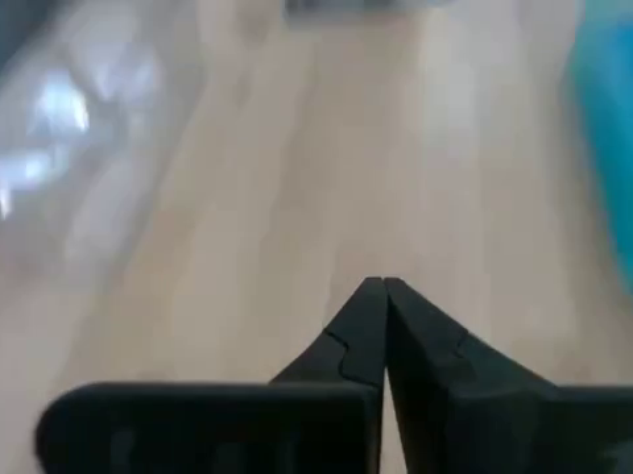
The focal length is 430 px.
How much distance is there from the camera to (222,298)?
0.25 meters

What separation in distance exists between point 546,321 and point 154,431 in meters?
0.24

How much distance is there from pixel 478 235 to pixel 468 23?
0.804ft

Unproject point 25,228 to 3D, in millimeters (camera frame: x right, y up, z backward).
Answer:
(-196, 6, -295)

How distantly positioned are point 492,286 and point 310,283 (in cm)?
10.7

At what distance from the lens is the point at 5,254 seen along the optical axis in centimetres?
28.4

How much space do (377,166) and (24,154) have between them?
0.27m

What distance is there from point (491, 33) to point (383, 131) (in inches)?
6.54

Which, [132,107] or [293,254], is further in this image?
[132,107]

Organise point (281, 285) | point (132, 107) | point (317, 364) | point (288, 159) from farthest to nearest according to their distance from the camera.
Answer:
point (132, 107), point (288, 159), point (281, 285), point (317, 364)

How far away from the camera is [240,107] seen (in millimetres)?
349

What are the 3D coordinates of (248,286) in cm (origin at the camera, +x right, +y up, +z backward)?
(-4.0, -2.9, -25.6)

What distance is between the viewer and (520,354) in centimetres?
21.9

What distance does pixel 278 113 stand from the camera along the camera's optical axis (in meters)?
0.34

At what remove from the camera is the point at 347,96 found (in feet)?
1.14

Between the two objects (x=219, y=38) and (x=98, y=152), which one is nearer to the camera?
(x=98, y=152)

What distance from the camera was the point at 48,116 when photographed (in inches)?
14.17

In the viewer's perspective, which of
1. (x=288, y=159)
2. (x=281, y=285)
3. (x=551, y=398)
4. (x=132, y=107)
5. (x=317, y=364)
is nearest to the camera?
(x=551, y=398)

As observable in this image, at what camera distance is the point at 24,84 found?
38.9cm

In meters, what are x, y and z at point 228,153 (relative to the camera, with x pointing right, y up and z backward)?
(-0.065, 0.063, -0.320)

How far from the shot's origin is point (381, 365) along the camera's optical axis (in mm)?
66

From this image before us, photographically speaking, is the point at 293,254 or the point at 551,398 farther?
the point at 293,254

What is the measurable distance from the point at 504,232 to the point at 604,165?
86mm
